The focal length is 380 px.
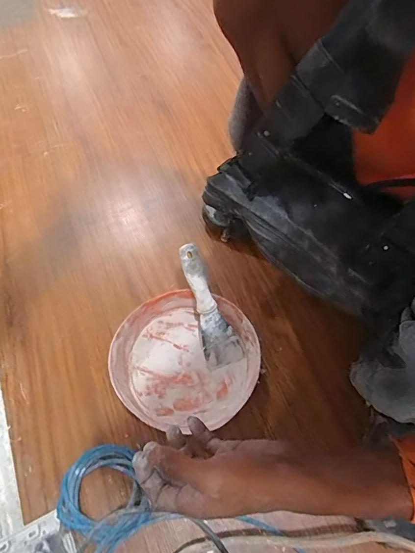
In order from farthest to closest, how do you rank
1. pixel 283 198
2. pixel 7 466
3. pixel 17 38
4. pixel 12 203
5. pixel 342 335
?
1. pixel 17 38
2. pixel 12 203
3. pixel 342 335
4. pixel 7 466
5. pixel 283 198

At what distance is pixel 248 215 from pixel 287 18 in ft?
0.573

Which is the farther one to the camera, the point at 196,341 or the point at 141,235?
the point at 141,235

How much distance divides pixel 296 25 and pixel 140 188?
18.63 inches

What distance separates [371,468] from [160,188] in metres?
0.594

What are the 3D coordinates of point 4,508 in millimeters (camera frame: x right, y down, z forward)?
(-269, 307, 508)

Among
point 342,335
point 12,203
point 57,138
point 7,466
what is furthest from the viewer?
point 57,138

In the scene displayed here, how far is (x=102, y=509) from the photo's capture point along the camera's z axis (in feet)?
1.634

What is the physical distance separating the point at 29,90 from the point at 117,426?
79.3cm

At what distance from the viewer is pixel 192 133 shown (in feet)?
2.750

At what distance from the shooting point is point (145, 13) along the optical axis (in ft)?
3.542

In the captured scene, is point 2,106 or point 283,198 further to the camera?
point 2,106

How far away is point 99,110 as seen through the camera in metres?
0.877

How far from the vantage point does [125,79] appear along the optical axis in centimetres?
92.6

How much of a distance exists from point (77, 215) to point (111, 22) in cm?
65.9

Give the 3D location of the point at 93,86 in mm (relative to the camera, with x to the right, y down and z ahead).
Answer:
(-271, -455, 916)

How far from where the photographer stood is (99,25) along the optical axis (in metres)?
1.035

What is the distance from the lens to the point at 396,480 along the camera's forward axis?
1.021 ft

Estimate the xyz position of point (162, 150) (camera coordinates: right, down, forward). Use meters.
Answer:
(-0.095, -0.267, 0.814)

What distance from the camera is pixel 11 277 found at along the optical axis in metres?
0.649

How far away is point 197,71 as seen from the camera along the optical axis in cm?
95.1

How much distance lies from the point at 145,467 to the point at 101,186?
56.1cm

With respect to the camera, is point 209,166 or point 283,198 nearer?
point 283,198
